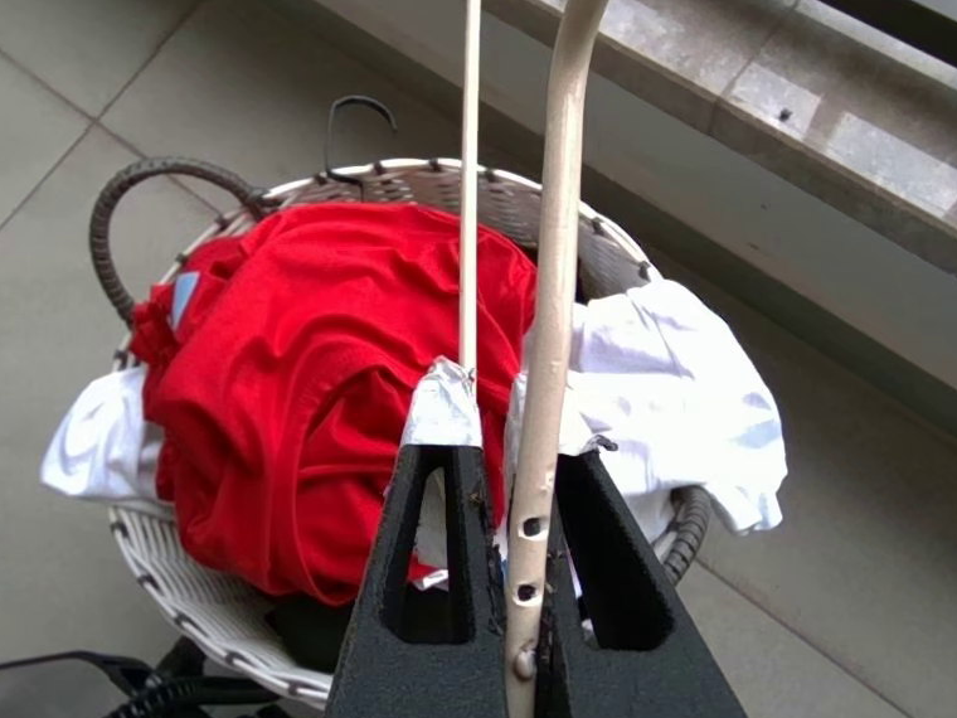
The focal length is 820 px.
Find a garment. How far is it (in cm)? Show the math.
Location: (309, 333)
Edges: (201, 560), (347, 203)
Apparent size = √((347 − 201)² + (560 − 203)²) = 386 px
Physical size ≈ 21.6 cm
Distance from the camera = focal length × physical size ÷ apparent size = 820 × 21.6 ÷ 386 = 45.9 cm
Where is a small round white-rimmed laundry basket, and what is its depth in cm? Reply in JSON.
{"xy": [213, 607], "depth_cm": 52.2}
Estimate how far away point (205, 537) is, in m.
0.416
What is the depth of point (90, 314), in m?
0.939
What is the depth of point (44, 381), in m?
0.927
